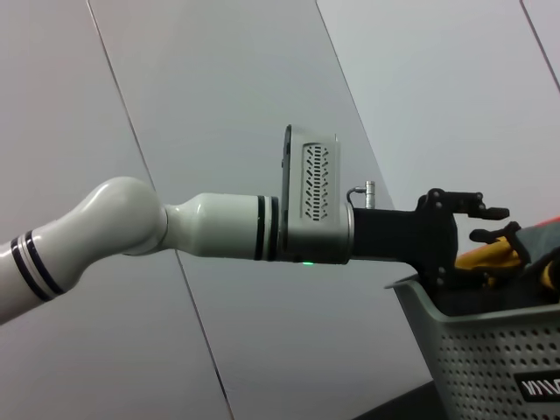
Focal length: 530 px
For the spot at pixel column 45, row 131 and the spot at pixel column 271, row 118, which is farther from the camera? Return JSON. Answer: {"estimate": "spot at pixel column 271, row 118"}
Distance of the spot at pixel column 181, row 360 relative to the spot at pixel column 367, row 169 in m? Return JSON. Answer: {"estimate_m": 0.415}
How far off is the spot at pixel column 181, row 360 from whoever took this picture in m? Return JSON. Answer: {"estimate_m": 0.715}
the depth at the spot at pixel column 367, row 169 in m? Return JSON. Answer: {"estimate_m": 0.871}
